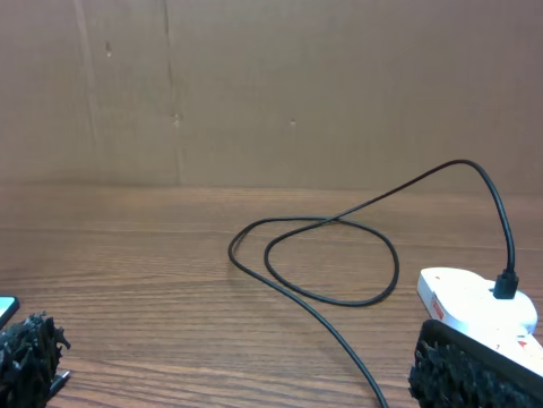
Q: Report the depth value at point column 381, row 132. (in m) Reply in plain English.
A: Point column 381, row 132 lies at roughly 0.59 m from the camera.
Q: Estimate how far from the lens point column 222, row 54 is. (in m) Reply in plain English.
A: The estimated depth of point column 222, row 54 from the camera is 0.55 m.
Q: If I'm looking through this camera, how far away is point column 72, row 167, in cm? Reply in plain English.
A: Along the camera's viewing axis, point column 72, row 167 is 63 cm out.
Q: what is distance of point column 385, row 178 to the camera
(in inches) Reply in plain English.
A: The camera sees point column 385, row 178 at a depth of 25 in.
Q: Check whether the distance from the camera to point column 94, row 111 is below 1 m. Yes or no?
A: Yes
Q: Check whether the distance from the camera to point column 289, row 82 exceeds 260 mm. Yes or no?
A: Yes
